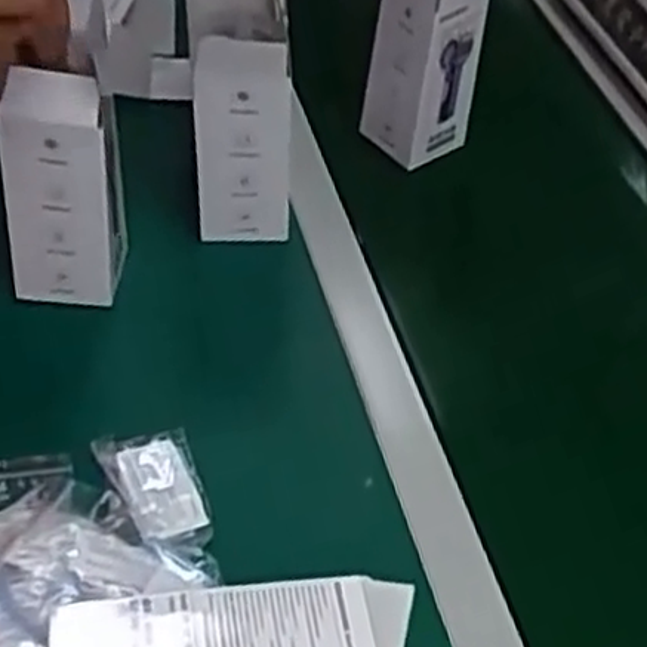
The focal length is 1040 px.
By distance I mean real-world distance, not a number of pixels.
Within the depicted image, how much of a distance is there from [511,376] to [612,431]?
0.429 ft

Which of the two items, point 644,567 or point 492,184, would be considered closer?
point 644,567

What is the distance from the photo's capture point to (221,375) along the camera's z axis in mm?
942

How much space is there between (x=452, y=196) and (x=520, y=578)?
0.442m

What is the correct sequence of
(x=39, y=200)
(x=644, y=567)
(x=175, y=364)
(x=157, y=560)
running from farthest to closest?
(x=644, y=567) → (x=175, y=364) → (x=39, y=200) → (x=157, y=560)

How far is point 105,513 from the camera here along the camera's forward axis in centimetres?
64.2

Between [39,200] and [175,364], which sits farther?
[175,364]

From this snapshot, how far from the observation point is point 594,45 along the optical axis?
1.095 meters

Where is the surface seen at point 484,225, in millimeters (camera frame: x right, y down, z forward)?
(188, -114, 1205)

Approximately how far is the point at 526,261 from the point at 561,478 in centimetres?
24.8

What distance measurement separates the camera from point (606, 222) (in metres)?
1.121

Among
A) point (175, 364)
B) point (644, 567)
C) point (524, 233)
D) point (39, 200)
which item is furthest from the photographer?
point (524, 233)

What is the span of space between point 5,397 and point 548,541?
57.9 centimetres

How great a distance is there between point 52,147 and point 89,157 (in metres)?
0.024

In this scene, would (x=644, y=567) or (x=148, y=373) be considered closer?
(x=148, y=373)

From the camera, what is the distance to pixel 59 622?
1.905 ft

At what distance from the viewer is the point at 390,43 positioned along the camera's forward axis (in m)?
0.857

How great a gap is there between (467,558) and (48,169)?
0.483 metres

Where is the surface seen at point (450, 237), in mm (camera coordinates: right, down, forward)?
(151, -102, 1230)

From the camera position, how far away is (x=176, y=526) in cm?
65.3

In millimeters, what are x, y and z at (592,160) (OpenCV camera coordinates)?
(297, -180, 1131)

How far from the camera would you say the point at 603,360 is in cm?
113.3

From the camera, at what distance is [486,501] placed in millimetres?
1172
